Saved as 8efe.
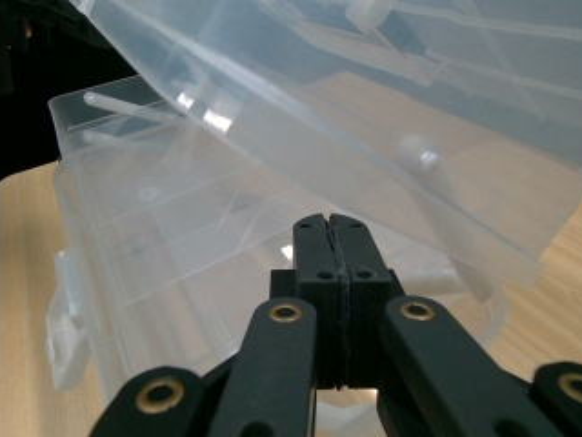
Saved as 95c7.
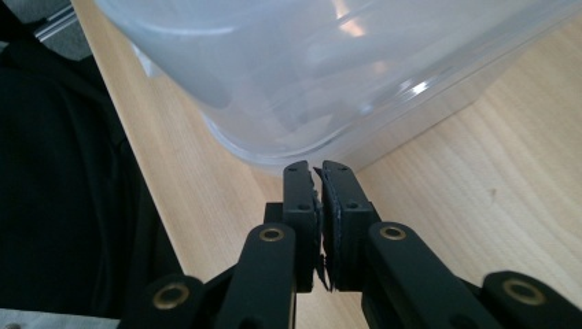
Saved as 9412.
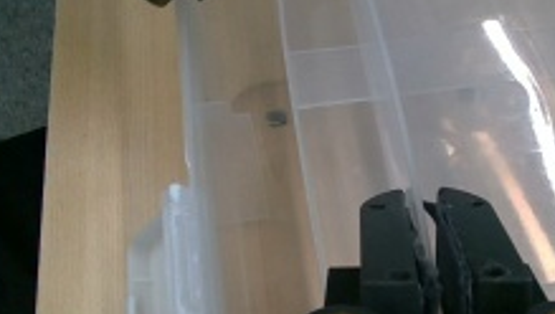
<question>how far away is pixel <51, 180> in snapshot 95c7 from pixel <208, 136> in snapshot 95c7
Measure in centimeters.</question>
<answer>13</answer>
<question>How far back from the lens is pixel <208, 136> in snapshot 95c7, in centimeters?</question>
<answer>25</answer>
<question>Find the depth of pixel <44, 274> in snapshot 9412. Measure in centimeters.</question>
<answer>29</answer>
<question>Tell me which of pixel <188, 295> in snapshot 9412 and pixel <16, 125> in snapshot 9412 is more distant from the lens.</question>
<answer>pixel <16, 125> in snapshot 9412</answer>
